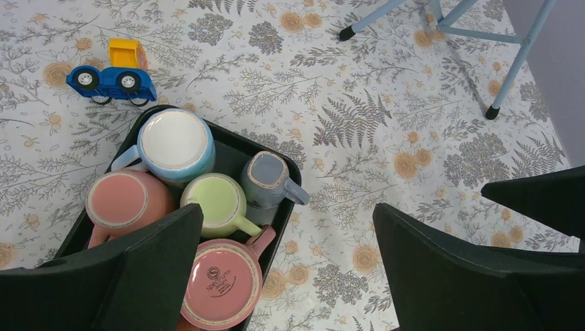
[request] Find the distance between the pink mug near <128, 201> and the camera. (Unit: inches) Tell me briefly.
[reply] 12 in.
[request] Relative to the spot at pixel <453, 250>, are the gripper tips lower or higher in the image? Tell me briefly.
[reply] In the image, the gripper tips appear higher than the spot at pixel <453, 250>.
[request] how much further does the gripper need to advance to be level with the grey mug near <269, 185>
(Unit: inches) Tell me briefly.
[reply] 5 in.
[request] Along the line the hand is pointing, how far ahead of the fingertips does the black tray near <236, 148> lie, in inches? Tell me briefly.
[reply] 9 in.
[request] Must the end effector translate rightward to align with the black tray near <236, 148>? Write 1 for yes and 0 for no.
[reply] 0
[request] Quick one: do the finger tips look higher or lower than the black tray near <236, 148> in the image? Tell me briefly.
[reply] In the image, the finger tips appear lower than the black tray near <236, 148>.
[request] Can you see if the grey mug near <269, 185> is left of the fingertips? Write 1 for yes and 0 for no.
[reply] 1
